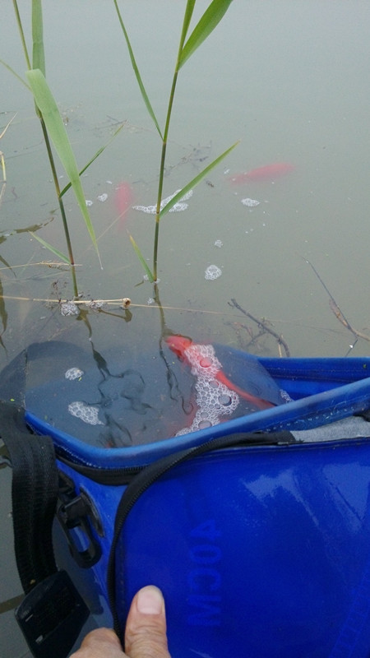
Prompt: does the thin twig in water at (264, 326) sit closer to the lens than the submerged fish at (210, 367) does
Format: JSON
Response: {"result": false}

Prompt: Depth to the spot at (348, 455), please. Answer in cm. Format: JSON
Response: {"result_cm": 46.9}

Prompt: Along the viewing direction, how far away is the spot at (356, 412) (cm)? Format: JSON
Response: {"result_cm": 50.1}

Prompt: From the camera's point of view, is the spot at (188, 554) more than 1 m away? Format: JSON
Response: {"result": false}

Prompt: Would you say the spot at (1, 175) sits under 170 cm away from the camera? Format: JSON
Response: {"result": true}

